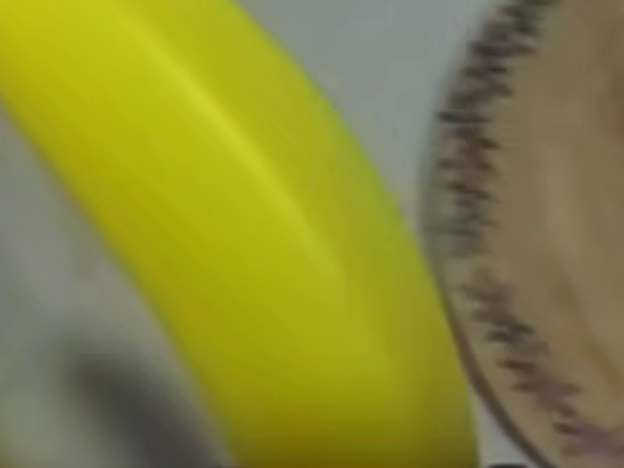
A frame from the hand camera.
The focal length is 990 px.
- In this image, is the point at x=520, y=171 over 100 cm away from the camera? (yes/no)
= No.
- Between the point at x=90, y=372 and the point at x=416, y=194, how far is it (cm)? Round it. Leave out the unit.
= 19
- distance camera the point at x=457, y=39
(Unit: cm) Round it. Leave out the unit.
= 49
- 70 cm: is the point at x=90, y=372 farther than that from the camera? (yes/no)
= No.
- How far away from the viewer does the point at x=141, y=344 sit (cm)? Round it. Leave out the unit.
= 51
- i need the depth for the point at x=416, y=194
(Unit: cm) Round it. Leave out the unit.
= 48
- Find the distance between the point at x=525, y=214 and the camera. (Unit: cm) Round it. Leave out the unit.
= 46
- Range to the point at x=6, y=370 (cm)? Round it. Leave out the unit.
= 51
